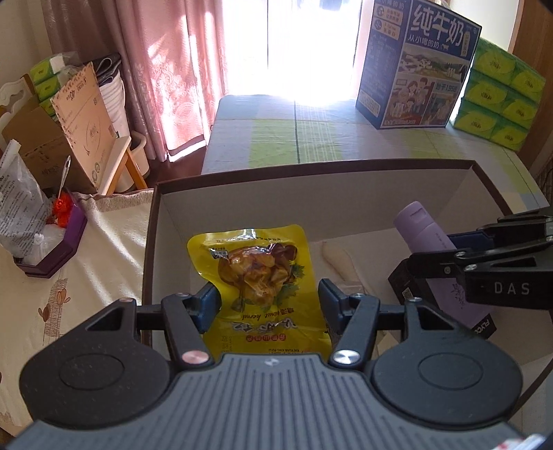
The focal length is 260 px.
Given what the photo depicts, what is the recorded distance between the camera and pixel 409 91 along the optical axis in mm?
383

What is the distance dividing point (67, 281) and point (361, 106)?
84.3 cm

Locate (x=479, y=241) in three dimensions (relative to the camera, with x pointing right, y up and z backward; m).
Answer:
(0.153, -0.017, -0.143)

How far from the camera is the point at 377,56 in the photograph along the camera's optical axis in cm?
36.6

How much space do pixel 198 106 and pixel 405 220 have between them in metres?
1.418

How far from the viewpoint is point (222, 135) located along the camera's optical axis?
0.414m

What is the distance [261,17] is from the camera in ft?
3.541

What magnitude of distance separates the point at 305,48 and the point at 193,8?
683 mm

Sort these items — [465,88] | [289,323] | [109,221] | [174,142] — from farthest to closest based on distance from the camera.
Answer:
1. [174,142]
2. [109,221]
3. [465,88]
4. [289,323]

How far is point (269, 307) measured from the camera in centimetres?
12.8

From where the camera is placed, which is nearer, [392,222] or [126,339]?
[126,339]

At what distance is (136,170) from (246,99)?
2.873 ft

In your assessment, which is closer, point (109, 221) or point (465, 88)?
point (465, 88)

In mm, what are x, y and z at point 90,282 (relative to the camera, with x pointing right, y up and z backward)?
(-466, -164, -527)

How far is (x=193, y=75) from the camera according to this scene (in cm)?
117.9

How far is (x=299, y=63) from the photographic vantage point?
1.327 metres

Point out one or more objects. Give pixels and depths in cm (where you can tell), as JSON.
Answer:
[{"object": "blue milk carton", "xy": [416, 66], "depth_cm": 33.9}, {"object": "plastic bag", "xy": [21, 201]}, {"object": "open brown-rimmed box", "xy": [311, 168], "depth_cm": 20.7}, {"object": "yellow snack pouch", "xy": [258, 277], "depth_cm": 13.1}, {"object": "black carton", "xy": [411, 294]}]

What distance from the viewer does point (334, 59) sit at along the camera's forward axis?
1311 millimetres
